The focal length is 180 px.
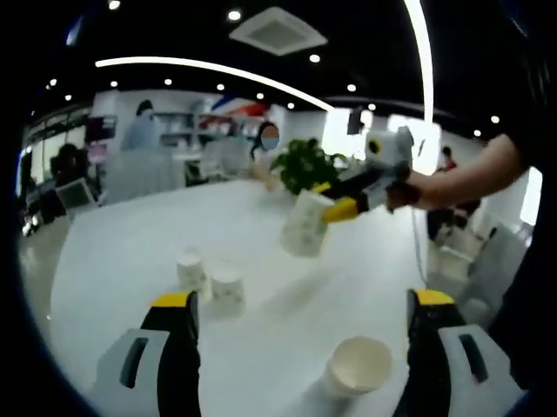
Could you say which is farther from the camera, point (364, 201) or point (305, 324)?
point (305, 324)

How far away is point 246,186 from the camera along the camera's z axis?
1139 mm

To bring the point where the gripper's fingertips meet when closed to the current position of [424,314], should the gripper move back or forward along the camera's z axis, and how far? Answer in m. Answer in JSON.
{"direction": "back", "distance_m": 0.058}

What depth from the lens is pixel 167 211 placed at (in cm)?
62.8

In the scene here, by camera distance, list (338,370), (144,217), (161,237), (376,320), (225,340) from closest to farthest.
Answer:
(338,370)
(225,340)
(376,320)
(161,237)
(144,217)

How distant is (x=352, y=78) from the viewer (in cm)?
325.6

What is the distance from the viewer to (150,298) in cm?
25.4

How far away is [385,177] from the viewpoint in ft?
0.882

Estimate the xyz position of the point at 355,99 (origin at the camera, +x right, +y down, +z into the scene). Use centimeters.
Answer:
(157.0, -314.8, 422.9)

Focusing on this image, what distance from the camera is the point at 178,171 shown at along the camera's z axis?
2.267 m

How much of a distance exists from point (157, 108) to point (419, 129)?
6.924 meters

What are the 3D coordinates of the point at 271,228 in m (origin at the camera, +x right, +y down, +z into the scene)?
(-0.094, 0.049, 0.633)

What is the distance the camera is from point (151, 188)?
0.781 m

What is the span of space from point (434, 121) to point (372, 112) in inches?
76.91

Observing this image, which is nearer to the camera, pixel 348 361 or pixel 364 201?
pixel 348 361

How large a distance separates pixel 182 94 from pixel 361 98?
477.9 cm

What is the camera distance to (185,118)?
3.648 m

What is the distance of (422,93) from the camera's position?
278.0 cm

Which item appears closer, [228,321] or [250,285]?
[228,321]

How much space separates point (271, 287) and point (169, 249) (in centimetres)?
30.5

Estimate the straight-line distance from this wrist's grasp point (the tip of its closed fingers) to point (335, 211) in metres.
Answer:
0.146

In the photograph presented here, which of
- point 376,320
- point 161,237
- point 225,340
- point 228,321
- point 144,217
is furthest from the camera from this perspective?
point 144,217

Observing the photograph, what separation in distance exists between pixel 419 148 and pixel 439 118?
8.949 ft

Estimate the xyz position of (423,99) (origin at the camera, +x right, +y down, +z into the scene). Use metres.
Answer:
(2.970, -2.721, 3.024)

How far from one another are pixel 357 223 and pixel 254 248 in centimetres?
47.2

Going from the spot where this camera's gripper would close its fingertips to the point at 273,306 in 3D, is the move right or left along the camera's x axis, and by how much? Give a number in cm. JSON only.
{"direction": "left", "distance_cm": 4.5}

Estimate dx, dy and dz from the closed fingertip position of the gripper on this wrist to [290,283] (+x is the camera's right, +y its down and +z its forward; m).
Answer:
(-0.015, 0.104, 0.266)
